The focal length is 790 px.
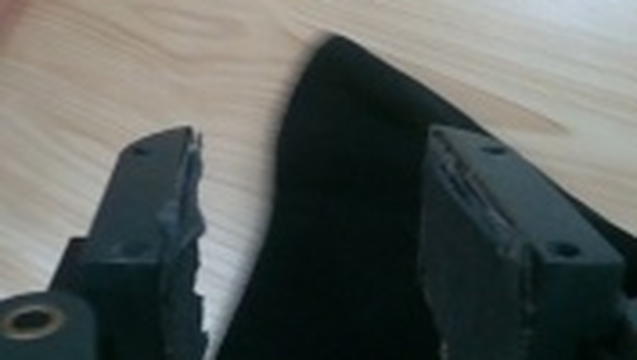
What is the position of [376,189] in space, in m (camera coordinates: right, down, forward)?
(0.015, 0.002, 0.212)

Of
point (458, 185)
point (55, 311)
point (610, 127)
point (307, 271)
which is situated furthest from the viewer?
point (610, 127)

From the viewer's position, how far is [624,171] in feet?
0.716

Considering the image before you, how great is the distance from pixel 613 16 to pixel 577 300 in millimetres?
189

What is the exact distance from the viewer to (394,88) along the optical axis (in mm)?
225

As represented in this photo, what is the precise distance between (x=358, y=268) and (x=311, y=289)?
1.3 centimetres

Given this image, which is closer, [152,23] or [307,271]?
[307,271]

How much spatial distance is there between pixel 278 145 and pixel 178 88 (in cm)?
3.6

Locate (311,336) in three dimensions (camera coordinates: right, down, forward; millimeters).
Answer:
(-2, 37, 190)

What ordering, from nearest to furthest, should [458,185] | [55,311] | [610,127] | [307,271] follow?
[55,311] < [458,185] < [307,271] < [610,127]

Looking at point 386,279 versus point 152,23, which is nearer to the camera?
point 386,279

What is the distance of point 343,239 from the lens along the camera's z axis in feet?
0.675

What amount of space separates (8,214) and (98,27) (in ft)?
0.216

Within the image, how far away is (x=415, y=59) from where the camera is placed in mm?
233

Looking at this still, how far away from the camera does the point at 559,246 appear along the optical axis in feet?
0.251

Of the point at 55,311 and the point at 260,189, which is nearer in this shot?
the point at 55,311

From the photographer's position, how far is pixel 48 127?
0.219 metres

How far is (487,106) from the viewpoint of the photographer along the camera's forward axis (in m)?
0.226

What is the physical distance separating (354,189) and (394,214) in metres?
0.012

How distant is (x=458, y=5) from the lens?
0.243 metres

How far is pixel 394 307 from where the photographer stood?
0.197 m

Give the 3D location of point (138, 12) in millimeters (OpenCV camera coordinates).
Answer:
(-56, -52, 238)

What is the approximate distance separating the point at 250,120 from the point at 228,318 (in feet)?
0.190
